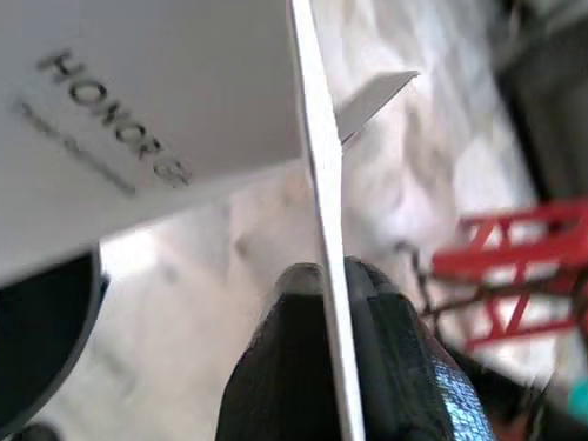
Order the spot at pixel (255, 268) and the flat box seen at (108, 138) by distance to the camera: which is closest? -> The flat box seen at (108, 138)
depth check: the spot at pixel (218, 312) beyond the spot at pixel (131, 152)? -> Yes
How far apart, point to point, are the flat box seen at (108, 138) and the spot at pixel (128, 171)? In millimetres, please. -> Approximately 14 mm
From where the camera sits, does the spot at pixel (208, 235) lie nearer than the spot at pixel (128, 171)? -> No
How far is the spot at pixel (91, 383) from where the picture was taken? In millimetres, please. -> Approximately 640 mm
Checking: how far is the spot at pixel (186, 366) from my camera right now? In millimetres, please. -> Approximately 753 mm
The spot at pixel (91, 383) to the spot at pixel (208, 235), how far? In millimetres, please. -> Approximately 309 mm
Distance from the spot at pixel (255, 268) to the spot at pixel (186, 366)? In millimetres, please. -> Approximately 222 mm
